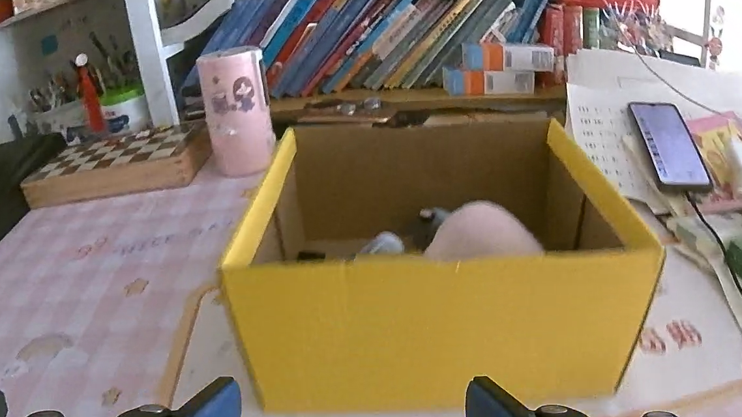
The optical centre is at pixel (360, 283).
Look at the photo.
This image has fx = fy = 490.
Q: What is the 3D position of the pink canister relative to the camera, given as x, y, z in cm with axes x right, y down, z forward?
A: -14.5, -19.8, 58.6
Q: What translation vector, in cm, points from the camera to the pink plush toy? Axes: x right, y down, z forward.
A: 9.2, -2.7, 32.7
